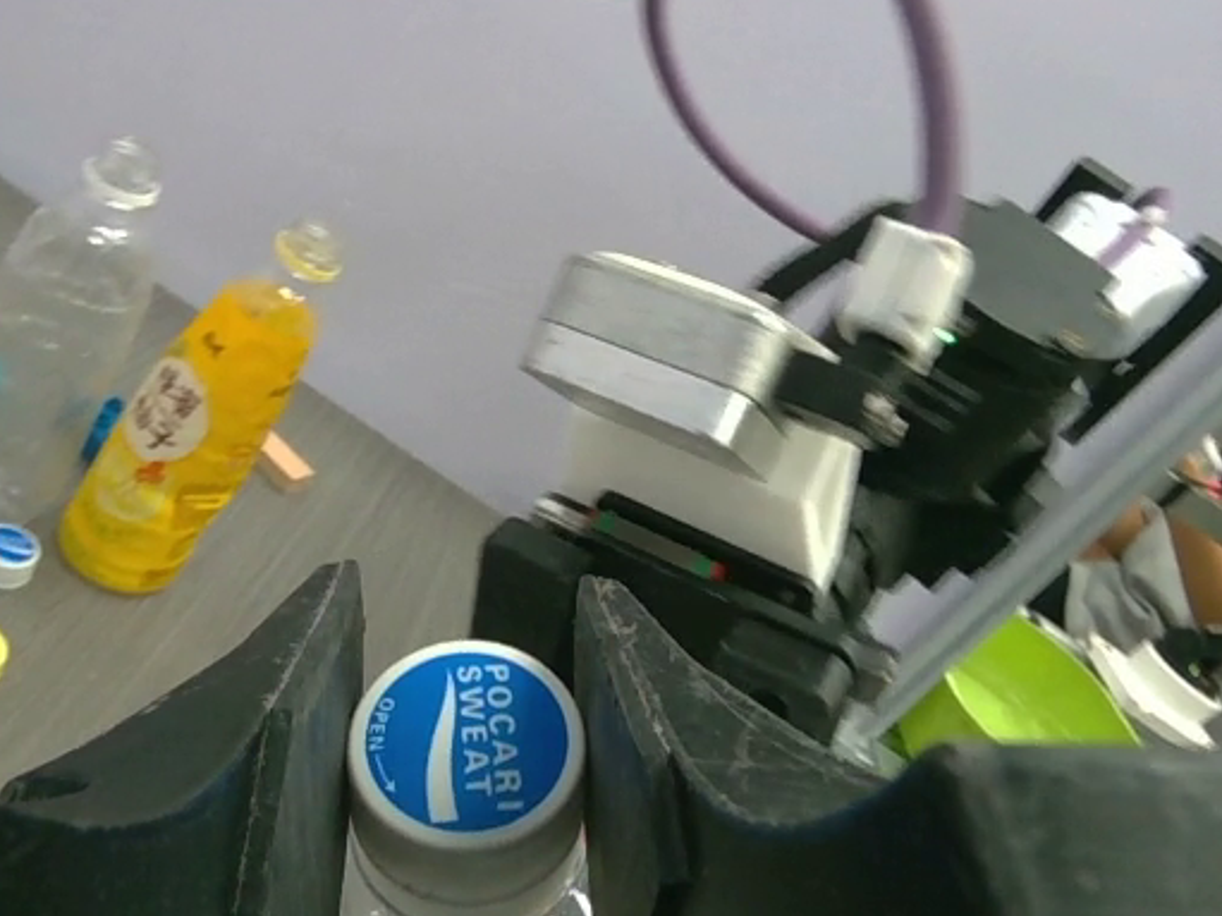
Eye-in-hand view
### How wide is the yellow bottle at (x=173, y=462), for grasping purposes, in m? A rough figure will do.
0.06 m.

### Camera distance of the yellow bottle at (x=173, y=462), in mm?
494 mm.

